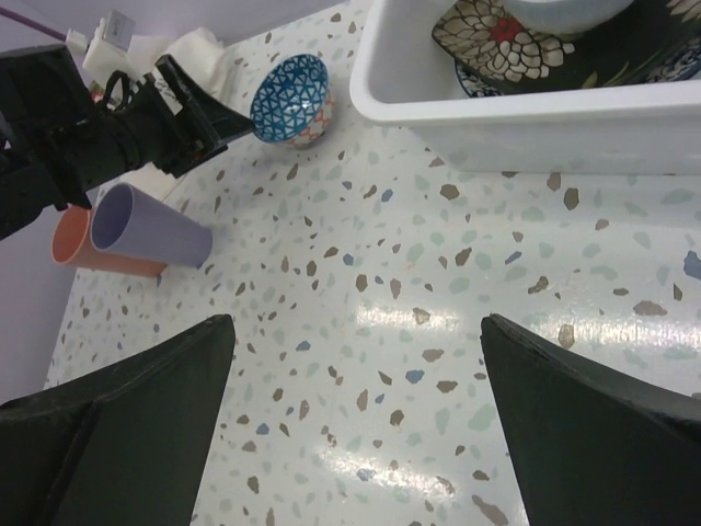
Operator: Suppose a robot drags the purple cup a little to the right. Relative to the image, is that toward the centre or away from the centre?
Robot: Toward the centre
Operator: If only the purple cup can be moved, which way, right or left, should it go in the camera image to line up with the gripper?
Robot: Right
Operator: Sliding the camera sideways to get the dark floral square plate seen at (515, 59) out of the shot quickest, which way should it move, right or left?
Robot: Left
